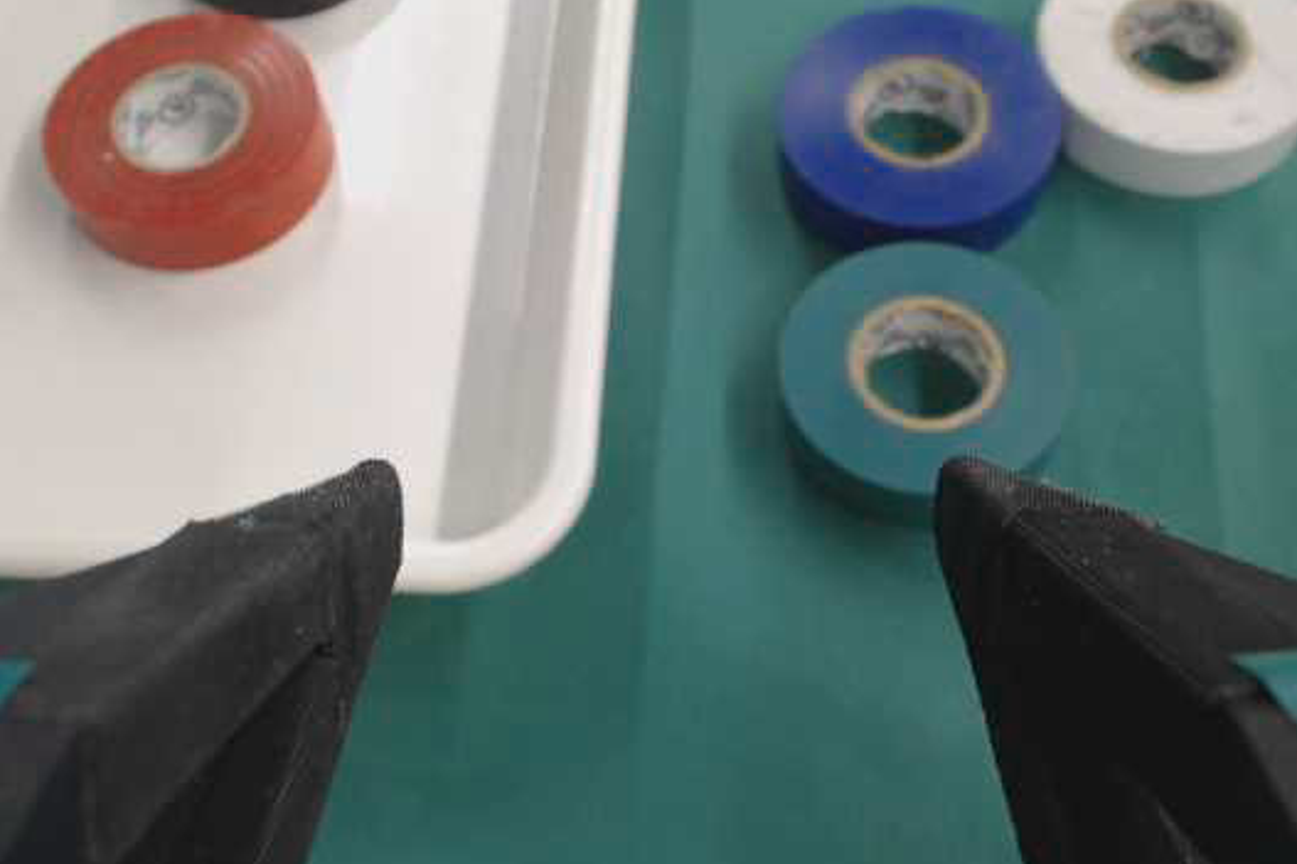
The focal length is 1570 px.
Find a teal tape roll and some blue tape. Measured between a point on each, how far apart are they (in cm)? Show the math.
Teal tape roll: at (948, 306), depth: about 38.3 cm
Blue tape: at (860, 195), depth: about 39.9 cm
Gap in the image plane: about 3.5 cm
Depth gap = 39.9 - 38.3 = 1.6 cm
Total distance = sqrt(gap in the image plane^2 + depth gap^2) = sqrt(3.5^2 + 1.6^2) = 3.8 cm
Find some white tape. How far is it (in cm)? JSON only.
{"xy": [1185, 52], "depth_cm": 44.0}
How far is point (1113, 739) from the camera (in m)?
0.120
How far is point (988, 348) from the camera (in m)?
0.378
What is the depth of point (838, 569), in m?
0.371
